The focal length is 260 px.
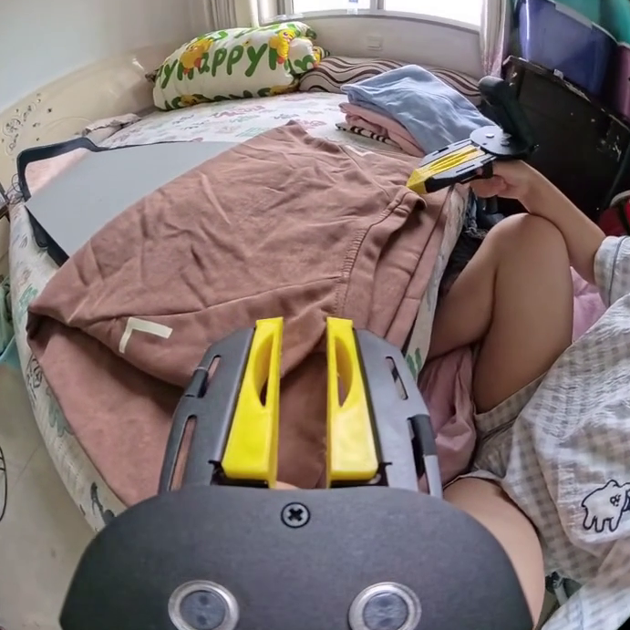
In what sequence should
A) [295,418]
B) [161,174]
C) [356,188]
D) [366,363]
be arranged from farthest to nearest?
[161,174] > [356,188] > [295,418] > [366,363]

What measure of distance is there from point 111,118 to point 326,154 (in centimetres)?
183.6

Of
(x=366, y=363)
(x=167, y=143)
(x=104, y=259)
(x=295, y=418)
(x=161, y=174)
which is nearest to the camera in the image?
(x=366, y=363)

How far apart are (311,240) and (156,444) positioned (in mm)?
219

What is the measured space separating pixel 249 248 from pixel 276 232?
3.5 cm

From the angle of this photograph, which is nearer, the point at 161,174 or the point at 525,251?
the point at 525,251

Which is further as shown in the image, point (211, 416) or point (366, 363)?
point (366, 363)

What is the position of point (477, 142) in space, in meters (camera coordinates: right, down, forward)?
(0.205, -0.213, 0.238)

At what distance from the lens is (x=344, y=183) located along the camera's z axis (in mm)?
312

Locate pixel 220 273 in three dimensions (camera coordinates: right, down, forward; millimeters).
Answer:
(-83, -36, 214)

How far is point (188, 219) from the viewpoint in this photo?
0.253 m

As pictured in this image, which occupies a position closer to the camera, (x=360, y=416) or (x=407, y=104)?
(x=360, y=416)

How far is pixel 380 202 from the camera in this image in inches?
11.26

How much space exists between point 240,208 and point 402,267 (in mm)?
190

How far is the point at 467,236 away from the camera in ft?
2.294

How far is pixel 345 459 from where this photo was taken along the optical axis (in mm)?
63

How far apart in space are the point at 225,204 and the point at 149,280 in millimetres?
128

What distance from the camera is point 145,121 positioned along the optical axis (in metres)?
1.104

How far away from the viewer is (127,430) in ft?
0.478

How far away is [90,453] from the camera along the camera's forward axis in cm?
12.4

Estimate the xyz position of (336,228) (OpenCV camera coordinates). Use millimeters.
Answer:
(23, -89, 253)

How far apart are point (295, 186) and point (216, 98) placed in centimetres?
159.0

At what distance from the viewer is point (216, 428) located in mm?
68
